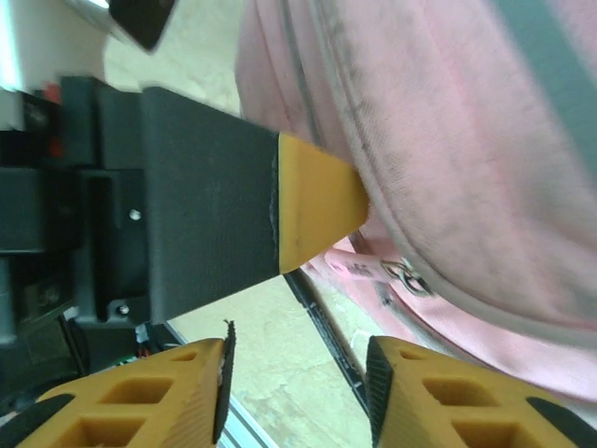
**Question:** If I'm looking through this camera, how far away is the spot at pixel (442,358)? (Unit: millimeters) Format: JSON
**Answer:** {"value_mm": 76}

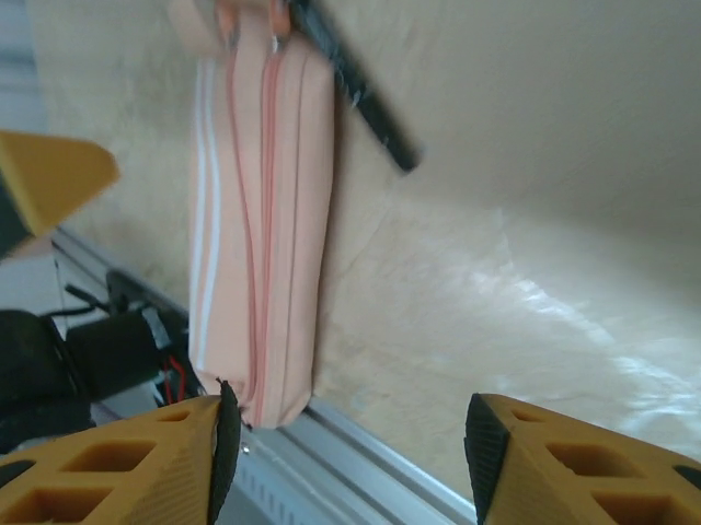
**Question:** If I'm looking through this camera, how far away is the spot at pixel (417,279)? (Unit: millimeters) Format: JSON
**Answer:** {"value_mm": 180}

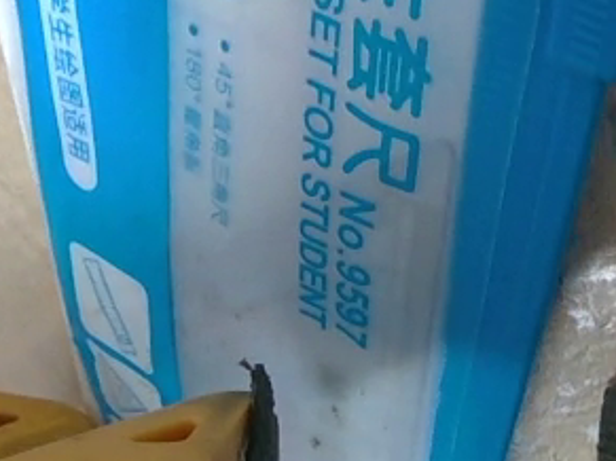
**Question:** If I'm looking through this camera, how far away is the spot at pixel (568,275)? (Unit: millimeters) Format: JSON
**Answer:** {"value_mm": 84}

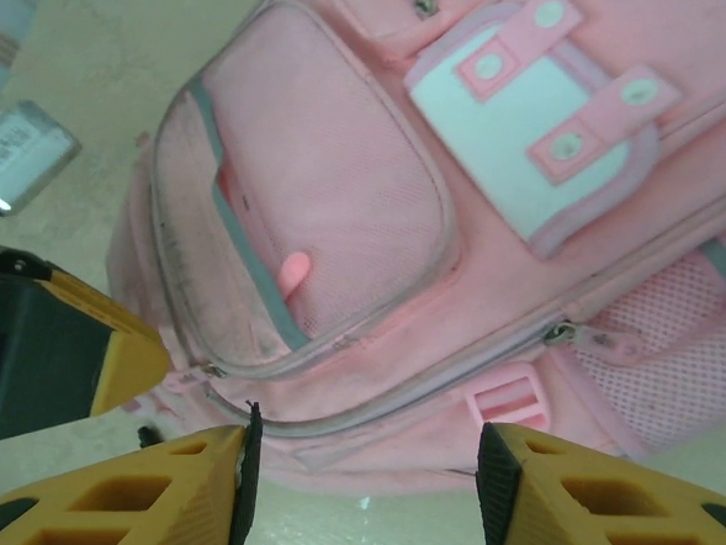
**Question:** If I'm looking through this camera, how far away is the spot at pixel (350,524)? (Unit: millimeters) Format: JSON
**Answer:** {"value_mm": 285}

